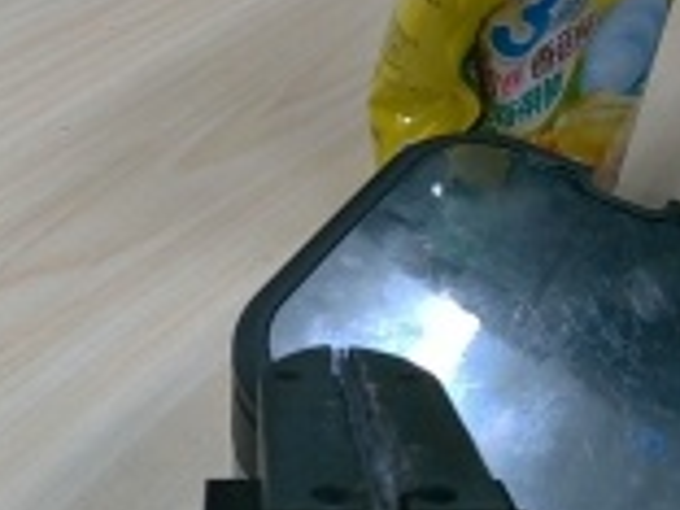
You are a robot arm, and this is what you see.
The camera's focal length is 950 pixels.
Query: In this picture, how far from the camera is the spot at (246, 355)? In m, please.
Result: approx. 0.126 m
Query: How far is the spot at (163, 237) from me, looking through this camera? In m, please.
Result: approx. 0.284 m
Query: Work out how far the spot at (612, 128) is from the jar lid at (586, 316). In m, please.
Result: approx. 0.141 m
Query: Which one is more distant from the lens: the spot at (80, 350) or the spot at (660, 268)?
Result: the spot at (80, 350)
